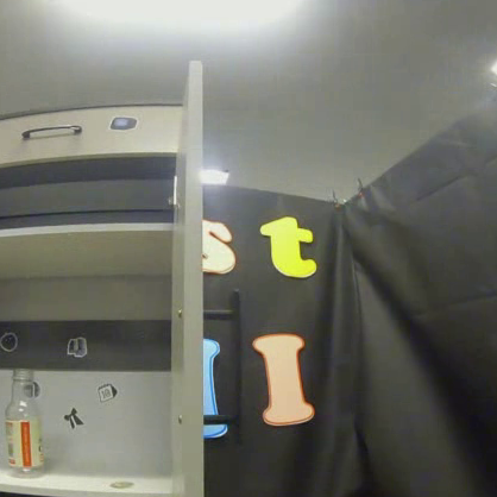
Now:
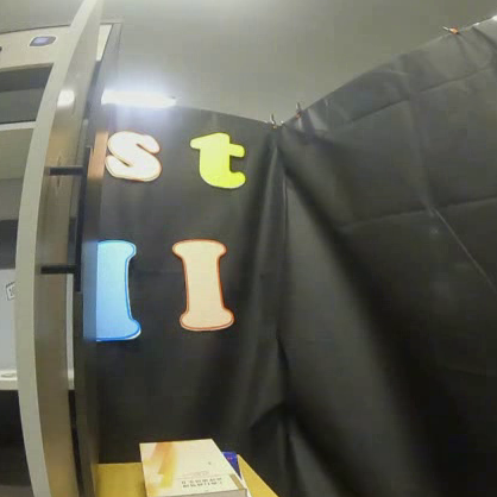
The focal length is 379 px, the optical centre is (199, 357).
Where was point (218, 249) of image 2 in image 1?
[296, 342]
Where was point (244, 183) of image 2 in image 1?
[315, 271]
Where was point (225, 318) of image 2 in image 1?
[305, 411]
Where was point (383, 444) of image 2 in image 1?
out of view
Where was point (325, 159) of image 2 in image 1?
[393, 241]
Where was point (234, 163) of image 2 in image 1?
[304, 249]
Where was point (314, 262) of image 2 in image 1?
[389, 349]
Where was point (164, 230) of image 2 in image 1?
[244, 324]
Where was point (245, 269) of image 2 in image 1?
[322, 359]
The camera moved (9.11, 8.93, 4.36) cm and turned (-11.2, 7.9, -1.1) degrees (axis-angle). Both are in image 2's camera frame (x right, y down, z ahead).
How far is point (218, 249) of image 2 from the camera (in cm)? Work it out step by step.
Same point in image 1: (296, 342)
Lens distortion: too large to triangulate
Estimated depth ~ 110.9 cm
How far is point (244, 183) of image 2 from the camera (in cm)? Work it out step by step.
Same point in image 1: (315, 271)
Lens distortion: too large to triangulate
Estimated depth ~ 115.5 cm
